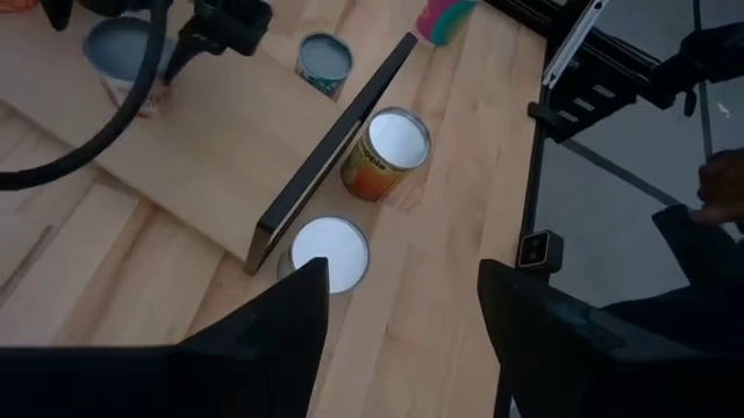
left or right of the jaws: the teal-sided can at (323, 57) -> Left, I think.
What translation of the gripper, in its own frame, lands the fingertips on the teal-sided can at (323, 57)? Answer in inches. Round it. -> In the end effector's own frame, reaching the teal-sided can at (323, 57) takes a move of 3 in to the left, 3 in up and 14 in forward.
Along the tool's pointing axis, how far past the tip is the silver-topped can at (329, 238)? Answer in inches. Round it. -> 8 in ahead.
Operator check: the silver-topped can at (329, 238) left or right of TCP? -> Left, I think.
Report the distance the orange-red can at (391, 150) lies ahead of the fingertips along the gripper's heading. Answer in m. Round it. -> Something like 0.27 m.
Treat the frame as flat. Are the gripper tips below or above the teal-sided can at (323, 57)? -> The gripper tips appear below the teal-sided can at (323, 57) in the frame.
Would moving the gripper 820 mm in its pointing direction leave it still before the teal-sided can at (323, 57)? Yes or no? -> no
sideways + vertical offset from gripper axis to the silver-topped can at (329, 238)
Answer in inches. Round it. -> It's 2 in to the left and 3 in down.
